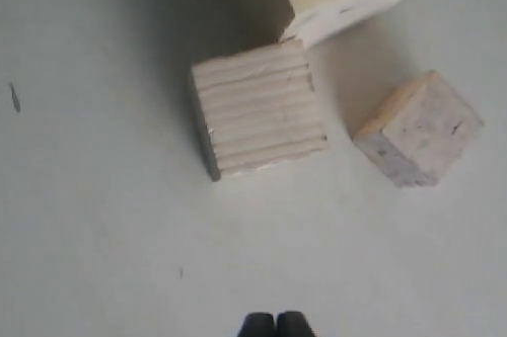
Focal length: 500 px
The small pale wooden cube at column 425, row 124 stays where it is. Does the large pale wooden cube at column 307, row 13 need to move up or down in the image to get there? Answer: down
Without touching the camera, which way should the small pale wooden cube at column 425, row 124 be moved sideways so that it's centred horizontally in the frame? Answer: left
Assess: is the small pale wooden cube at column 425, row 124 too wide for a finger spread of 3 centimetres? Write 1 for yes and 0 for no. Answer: 1
